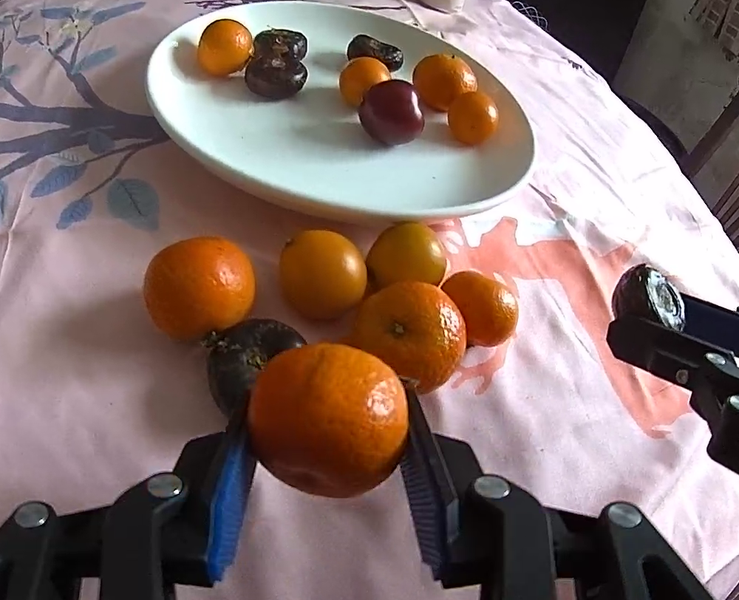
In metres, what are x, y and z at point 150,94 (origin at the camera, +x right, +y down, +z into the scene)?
(-0.113, -0.108, 0.201)

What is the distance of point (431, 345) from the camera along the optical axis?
0.539 feet

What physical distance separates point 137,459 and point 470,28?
0.505 m

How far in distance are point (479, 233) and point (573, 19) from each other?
1.382m

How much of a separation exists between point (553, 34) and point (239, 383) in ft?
4.937

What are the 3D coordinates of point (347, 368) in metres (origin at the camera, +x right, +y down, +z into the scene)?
(-0.005, 0.015, 0.100)

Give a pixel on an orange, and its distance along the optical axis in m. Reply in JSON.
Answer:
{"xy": [327, 419], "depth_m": 0.094}

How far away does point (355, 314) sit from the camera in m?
0.197

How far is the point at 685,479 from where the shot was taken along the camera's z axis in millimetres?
188

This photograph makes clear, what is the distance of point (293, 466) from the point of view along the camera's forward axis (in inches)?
3.78

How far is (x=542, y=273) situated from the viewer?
252 mm

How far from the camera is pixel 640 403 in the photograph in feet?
0.712

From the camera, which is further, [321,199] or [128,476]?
[321,199]

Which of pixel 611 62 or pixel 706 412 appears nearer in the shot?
pixel 706 412

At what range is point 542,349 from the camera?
0.221 meters

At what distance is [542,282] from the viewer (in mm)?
248

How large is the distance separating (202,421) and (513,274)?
0.177 meters
